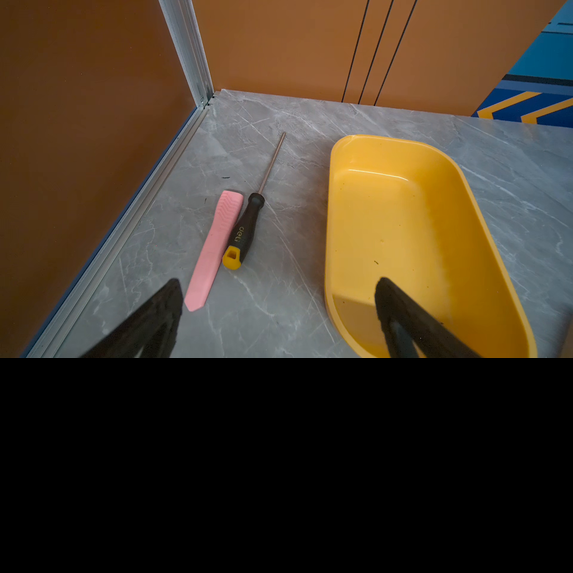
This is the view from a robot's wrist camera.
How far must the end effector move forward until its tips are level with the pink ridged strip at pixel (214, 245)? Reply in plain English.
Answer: The pink ridged strip at pixel (214, 245) is 12.9 centimeters ahead.
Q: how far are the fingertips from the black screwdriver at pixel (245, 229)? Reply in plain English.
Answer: 16.1 centimeters away.
